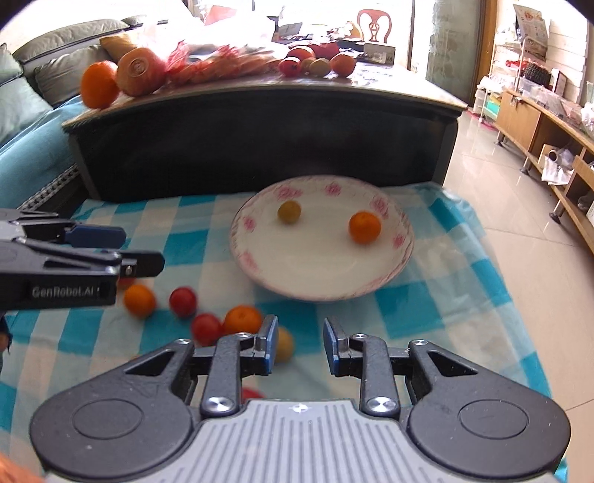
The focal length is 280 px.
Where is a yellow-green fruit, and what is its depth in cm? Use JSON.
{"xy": [289, 212], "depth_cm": 30.4}
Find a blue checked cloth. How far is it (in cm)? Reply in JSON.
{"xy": [446, 297], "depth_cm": 23.7}
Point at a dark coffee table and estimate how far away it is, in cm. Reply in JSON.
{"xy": [260, 123], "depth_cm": 31.1}
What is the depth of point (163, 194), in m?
0.380
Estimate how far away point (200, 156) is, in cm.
34.4
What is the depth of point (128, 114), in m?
0.309
